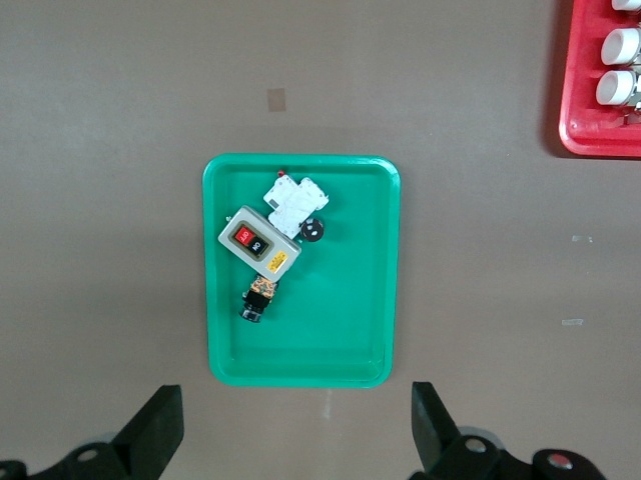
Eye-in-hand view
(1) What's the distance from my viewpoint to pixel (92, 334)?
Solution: 58 centimetres.
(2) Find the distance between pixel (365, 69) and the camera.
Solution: 52 centimetres.
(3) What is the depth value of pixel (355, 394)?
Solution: 60 centimetres.
